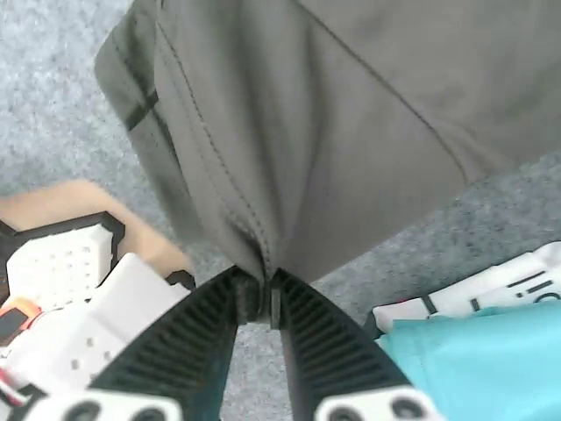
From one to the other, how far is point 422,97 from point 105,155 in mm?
151

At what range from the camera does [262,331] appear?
250 mm

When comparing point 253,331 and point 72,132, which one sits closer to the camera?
point 72,132

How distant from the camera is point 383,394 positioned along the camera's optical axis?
0.07 meters

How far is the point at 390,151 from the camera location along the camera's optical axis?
175 mm

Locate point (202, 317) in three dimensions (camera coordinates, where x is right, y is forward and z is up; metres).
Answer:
(-0.019, 0.103, -0.028)

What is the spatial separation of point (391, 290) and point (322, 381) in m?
0.16

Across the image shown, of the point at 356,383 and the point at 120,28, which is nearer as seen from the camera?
the point at 356,383

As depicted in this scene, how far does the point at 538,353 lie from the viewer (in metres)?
0.19

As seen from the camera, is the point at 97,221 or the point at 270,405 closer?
the point at 97,221

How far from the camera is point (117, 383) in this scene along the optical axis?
0.08 m

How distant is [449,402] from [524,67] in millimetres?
162

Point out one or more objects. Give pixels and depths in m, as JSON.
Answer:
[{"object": "white printed cloth", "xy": [491, 281], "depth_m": 0.206}]

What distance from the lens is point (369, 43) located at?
160mm

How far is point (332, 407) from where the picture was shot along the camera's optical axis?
0.07 m

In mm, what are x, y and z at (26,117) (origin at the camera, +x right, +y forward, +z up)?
(-120, 191, 43)

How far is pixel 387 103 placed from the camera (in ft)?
0.56
